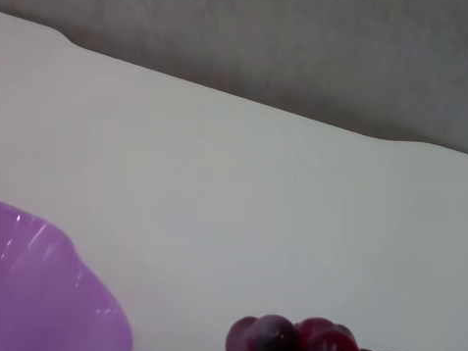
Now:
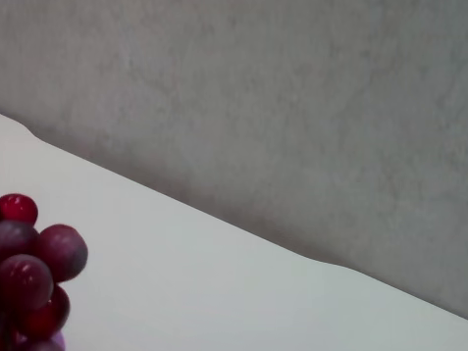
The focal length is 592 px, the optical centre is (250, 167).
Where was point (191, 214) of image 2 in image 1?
[248, 108]
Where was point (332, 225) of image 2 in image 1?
[402, 98]
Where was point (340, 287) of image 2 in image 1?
[418, 168]
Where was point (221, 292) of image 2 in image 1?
[291, 199]
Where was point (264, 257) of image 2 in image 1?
[331, 146]
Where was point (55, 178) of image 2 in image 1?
[101, 92]
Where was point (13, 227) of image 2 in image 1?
moved
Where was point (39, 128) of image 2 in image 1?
[75, 32]
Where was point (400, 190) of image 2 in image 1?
out of view
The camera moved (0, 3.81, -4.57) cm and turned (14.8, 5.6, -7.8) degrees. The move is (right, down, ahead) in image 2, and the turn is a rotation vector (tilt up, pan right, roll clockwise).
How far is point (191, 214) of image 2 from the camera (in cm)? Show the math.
Same point in image 1: (248, 108)
Lens distortion: small
Corrected for the turn = (248, 108) rotated by (-14.8, -5.6, 7.8) degrees = (187, 258)
Shift in y = 258 - 214 = 44 px
Pixels from centre = 258 - 167 = 91 px
Depth = (focal length * move down - pixels from centre * move ahead) / shift = (592 * 3.81 - 91 * (-4.57)) / 44 = (2255.52 - (-415.87)) / 44 = 2671.39 / 44 = 60.7 cm
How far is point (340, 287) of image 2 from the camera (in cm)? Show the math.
Same point in image 1: (418, 168)
Lens distortion: small
Corrected for the turn = (418, 168) rotated by (-14.8, -5.6, 7.8) degrees = (350, 342)
Shift in y = 342 - 287 = 55 px
Pixels from centre = 342 - 167 = 175 px
Depth = (focal length * move down - pixels from centre * move ahead) / shift = (592 * 3.81 - 175 * (-4.57)) / 55 = (2255.52 - (-799.75)) / 55 = 3055.27 / 55 = 55.6 cm
